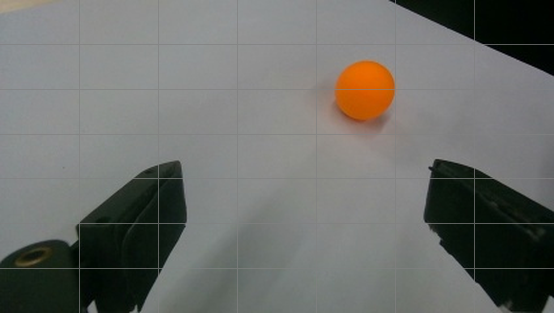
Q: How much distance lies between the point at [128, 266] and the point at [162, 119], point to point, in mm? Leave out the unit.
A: 134
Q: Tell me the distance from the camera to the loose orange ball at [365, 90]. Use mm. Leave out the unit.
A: 181
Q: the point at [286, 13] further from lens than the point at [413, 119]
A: Yes
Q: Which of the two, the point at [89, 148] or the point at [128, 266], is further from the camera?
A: point at [89, 148]
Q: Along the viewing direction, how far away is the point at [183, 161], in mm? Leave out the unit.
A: 163
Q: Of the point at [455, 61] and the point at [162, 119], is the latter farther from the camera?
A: No
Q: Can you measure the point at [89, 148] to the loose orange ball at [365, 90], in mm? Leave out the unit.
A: 168
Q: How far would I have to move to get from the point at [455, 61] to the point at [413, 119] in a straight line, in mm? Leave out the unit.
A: 114
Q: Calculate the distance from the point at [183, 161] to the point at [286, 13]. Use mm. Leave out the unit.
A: 200
